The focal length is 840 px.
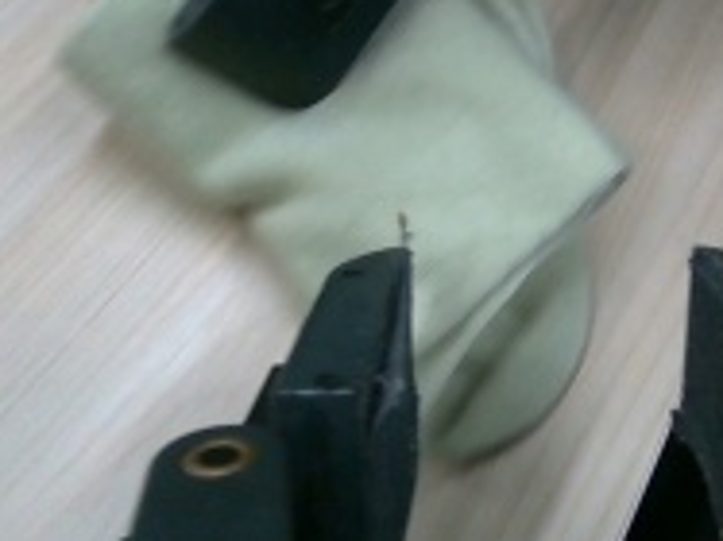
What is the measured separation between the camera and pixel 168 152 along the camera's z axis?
144 millimetres

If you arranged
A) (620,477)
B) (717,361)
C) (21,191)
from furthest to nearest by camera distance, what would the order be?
(21,191) → (620,477) → (717,361)

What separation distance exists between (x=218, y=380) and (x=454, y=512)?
0.138 ft

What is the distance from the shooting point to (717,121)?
155 mm

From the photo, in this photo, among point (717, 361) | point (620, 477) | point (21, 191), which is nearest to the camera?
point (717, 361)

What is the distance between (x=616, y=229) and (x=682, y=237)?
1.2 cm

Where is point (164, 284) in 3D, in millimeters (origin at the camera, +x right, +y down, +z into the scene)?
(-31, 2, 144)

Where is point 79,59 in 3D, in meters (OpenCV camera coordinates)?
(-0.044, -0.034, 0.141)

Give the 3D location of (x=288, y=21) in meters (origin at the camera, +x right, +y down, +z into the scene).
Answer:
(-0.011, -0.037, 0.128)

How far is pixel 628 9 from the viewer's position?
0.167 meters

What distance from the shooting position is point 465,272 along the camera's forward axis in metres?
0.130

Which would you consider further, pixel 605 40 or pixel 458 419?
pixel 605 40

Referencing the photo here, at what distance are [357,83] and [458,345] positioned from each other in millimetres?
48

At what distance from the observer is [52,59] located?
163mm

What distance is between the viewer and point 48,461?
0.132m

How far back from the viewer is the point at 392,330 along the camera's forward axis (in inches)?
3.17

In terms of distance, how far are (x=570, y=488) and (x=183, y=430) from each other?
6.0cm

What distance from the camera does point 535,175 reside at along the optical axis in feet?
0.439

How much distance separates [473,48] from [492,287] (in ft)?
0.140

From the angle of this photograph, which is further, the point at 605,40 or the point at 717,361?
the point at 605,40

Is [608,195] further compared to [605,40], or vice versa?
[605,40]

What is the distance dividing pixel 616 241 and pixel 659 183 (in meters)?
0.016

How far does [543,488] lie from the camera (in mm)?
127
